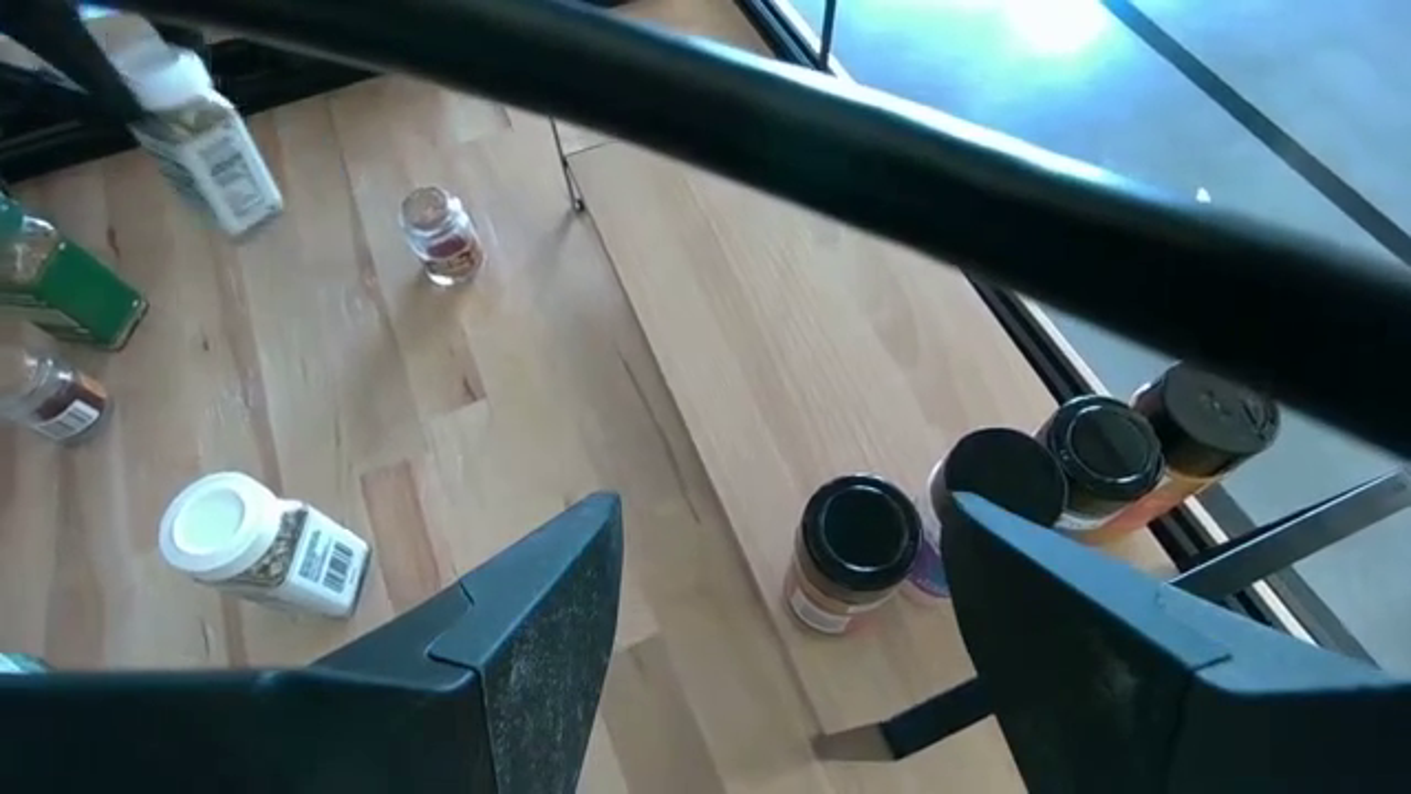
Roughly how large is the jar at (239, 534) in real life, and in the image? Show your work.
Actual size ≈ 10.5 cm
Edge pixels: (168, 507), (361, 581)
Size in pixels = √((361 - 168)² + (581 - 507)²) = 207 px
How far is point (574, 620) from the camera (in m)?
0.080
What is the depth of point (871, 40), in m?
1.866
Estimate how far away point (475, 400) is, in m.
0.457
